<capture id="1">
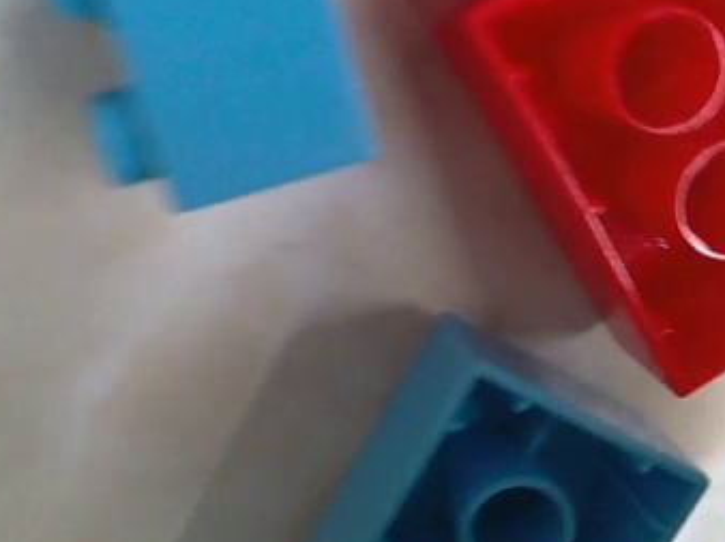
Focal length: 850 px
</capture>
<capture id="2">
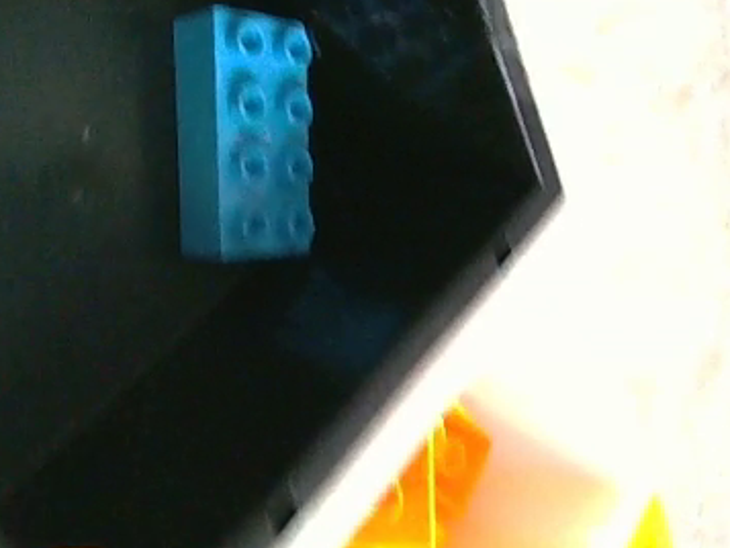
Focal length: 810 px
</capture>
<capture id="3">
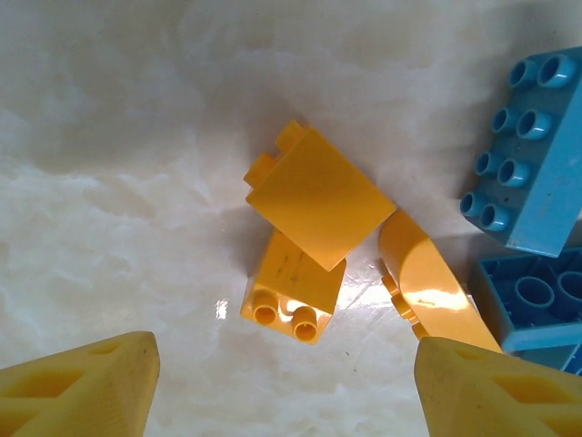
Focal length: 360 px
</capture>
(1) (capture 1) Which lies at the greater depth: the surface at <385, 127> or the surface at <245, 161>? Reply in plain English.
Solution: Looks like the surface at <385, 127>.
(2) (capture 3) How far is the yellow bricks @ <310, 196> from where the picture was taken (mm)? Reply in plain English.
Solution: It's about 115 mm away.
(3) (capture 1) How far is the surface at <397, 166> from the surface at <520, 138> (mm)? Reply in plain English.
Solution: roughly 20 mm
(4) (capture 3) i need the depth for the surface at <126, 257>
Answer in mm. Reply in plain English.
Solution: I'd say 158 mm.
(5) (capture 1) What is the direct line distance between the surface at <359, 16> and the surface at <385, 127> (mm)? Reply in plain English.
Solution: roughly 14 mm
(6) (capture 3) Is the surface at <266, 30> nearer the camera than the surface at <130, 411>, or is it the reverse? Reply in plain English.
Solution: The surface at <130, 411> is closer.
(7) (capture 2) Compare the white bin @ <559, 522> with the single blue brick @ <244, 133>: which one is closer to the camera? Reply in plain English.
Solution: The single blue brick.
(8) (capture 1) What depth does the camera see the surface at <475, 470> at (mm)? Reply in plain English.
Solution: The camera is 97 mm from the surface at <475, 470>.
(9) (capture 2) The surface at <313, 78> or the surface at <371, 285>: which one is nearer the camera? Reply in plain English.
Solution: Looks like the surface at <371, 285>.
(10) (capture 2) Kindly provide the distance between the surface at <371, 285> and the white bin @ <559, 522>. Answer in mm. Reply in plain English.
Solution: About 126 mm, straight-line.
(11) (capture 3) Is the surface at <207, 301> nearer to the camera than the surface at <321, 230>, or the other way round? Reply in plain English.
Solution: Pretty sure it's the surface at <321, 230>.
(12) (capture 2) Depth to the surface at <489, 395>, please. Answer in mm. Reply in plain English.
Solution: About 284 mm.
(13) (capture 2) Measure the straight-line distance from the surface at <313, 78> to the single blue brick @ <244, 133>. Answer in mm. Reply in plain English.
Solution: I'd say 40 mm.
